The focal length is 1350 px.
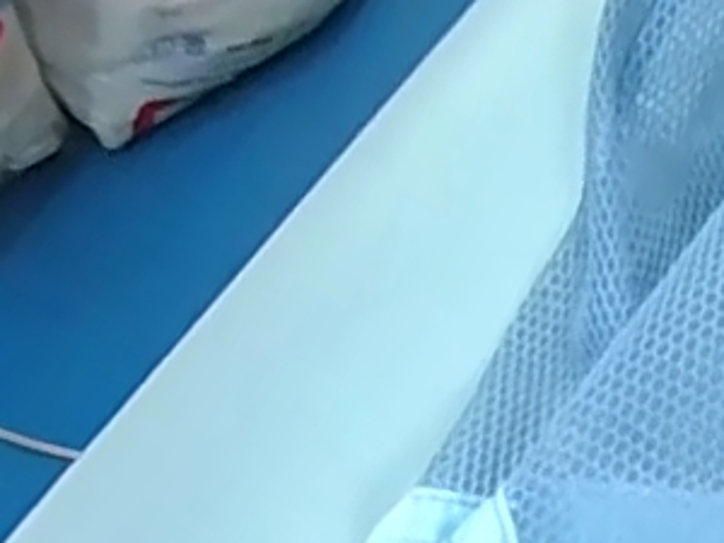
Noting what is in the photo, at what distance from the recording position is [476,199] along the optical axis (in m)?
0.448

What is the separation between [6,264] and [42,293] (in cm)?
6.7

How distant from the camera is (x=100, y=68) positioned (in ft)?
4.149

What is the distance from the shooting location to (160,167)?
1405 millimetres

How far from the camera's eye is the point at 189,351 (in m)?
0.391

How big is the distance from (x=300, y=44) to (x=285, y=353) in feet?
3.329

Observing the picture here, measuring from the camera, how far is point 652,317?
358mm

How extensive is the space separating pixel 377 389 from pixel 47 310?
39.41 inches

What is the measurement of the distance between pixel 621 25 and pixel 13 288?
1.045 meters

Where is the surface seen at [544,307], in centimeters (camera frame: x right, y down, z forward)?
(5.0, 1.0, 37.0)

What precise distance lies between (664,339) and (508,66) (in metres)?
0.138

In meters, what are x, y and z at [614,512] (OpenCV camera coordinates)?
(0.063, 0.060, 0.338)

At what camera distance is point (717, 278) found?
36.1 centimetres

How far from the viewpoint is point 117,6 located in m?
1.224

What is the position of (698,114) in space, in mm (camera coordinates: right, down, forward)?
(95, -44, 374)

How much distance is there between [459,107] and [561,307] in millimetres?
104

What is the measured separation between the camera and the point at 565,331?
14.34 inches

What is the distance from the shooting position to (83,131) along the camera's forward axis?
1.306 meters
